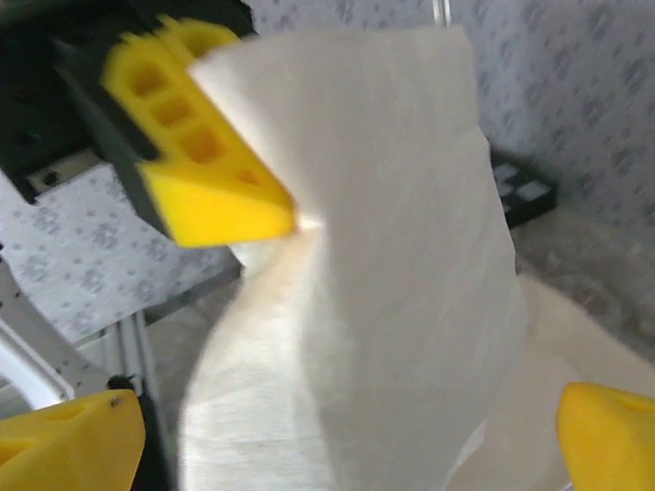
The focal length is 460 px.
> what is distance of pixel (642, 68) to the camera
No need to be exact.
The camera depth at pixel (642, 68) is 57 centimetres.
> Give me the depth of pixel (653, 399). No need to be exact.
The photo places pixel (653, 399) at a depth of 8 centimetres.
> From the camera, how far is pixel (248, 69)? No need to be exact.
Looking through the camera, pixel (248, 69) is about 12 centimetres away.
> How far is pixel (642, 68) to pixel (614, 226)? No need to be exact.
Taking depth into account, pixel (642, 68) and pixel (614, 226) are 24 centimetres apart.
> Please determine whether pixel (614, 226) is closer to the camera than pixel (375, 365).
no
